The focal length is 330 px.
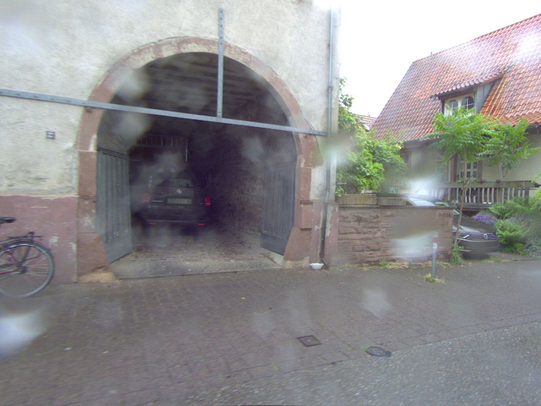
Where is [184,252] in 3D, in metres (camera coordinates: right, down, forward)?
(-1.85, 1.01, 7.13)

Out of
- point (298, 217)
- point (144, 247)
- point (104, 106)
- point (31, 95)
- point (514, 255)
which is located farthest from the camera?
point (514, 255)

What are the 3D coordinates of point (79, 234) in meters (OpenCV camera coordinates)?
(-2.83, 0.45, 4.91)

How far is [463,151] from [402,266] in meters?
3.77

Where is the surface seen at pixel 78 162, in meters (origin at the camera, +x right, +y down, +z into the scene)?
(-2.87, -0.58, 4.96)

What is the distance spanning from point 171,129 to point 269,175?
7771mm

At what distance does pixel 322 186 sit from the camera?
6.90 m

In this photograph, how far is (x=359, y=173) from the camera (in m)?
9.83

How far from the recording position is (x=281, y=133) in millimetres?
7196

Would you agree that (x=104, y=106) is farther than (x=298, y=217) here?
No

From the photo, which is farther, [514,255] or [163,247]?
[514,255]

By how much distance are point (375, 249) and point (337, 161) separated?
2.01m

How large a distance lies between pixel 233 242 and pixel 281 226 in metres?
1.90

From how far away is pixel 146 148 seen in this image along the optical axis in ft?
48.0

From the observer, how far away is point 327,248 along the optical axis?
270 inches

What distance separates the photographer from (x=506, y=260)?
8.12 meters

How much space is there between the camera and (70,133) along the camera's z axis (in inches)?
191

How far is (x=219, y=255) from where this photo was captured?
278 inches

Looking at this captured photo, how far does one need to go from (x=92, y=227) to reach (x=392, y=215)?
5.87m

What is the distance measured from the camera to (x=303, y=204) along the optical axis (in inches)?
259

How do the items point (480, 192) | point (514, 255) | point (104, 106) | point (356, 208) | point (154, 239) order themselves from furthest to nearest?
1. point (480, 192)
2. point (514, 255)
3. point (154, 239)
4. point (356, 208)
5. point (104, 106)

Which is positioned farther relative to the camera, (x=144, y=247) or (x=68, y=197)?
(x=144, y=247)

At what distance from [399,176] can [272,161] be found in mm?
5683
